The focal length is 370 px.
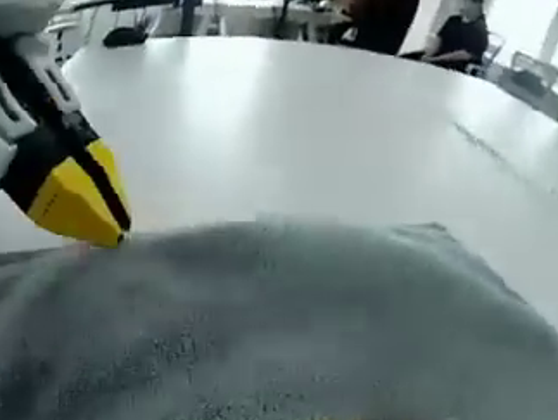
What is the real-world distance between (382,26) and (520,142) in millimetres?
1661

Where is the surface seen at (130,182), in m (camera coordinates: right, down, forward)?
(-0.103, -0.022, 0.237)

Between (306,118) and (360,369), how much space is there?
0.982 feet

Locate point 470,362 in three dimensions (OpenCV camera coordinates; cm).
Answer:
(7.1, 5.7, 11.5)

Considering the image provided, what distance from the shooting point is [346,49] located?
2.905 ft

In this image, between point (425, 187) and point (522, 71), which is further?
point (522, 71)

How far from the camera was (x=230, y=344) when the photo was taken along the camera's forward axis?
0.119 meters

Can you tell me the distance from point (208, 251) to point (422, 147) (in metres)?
0.296

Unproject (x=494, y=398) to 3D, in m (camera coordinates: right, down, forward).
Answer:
(0.077, 0.069, 0.103)

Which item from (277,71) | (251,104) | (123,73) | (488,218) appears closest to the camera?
(488,218)

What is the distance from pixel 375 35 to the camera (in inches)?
75.07

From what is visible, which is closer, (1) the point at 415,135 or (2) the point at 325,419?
(2) the point at 325,419

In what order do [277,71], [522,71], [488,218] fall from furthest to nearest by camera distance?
[522,71] → [277,71] → [488,218]

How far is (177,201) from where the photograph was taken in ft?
0.735

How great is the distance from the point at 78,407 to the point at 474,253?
237 mm

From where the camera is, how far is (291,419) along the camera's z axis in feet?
0.335

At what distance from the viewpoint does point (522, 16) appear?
373.0 centimetres

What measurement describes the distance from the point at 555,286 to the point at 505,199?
0.398ft

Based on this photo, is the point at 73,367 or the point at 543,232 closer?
the point at 73,367

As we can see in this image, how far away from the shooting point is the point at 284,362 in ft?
0.381

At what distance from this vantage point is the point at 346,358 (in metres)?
0.117

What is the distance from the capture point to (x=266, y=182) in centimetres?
25.4

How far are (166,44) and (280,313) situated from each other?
69.3 centimetres
